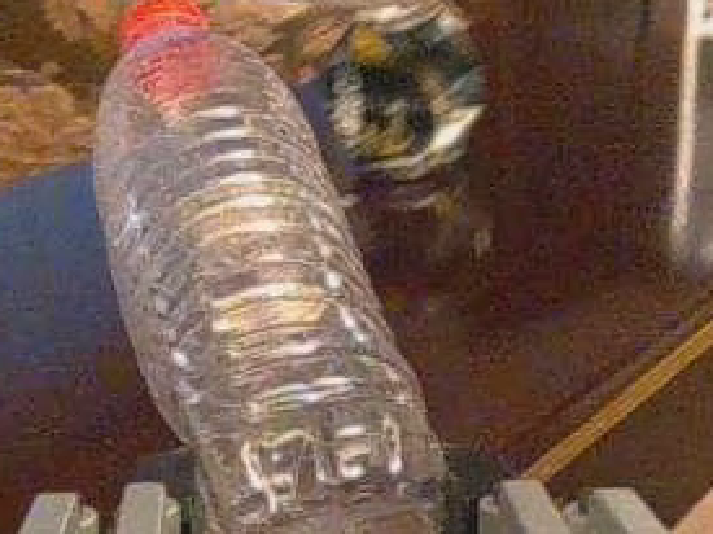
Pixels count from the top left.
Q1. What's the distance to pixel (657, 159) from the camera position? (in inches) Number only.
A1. 26.7

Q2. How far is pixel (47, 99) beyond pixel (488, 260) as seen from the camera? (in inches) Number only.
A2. 43.8

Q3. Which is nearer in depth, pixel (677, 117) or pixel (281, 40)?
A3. pixel (677, 117)

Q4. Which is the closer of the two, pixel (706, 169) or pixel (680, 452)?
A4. pixel (680, 452)

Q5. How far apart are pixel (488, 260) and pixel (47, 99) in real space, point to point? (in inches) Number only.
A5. 50.6

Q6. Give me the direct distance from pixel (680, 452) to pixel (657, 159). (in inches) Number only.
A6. 8.8

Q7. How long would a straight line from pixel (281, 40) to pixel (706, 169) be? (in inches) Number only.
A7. 42.3

